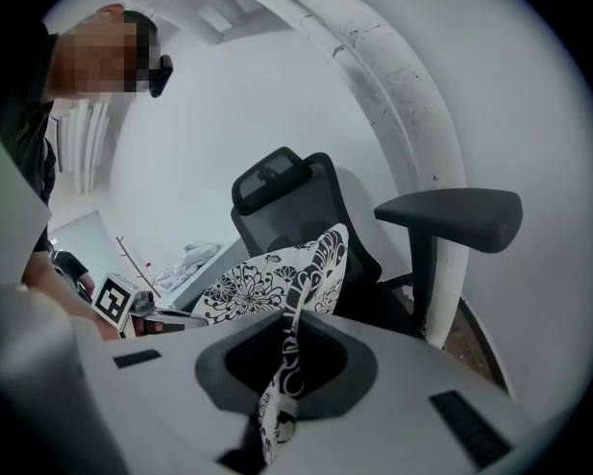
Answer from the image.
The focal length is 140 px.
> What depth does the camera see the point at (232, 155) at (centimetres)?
66.9
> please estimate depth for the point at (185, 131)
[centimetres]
65.3
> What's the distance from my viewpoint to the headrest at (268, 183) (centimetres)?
51.7
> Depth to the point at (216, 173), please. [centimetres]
72.4
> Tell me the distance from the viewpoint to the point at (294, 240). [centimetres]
52.6
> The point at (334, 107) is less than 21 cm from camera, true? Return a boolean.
False
